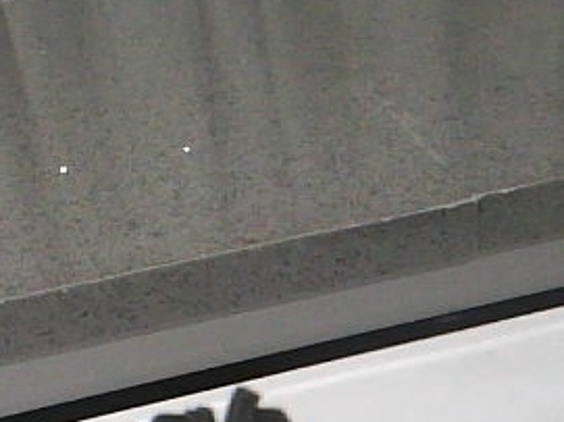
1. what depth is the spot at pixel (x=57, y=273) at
It's roughly 0.571 m from the lens.
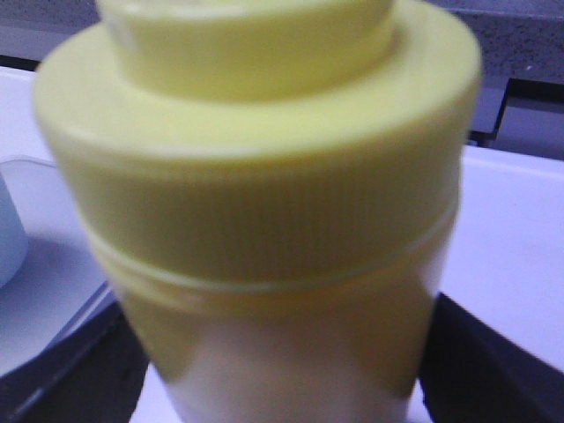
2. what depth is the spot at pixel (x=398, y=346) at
It's roughly 0.088 m from the lens.
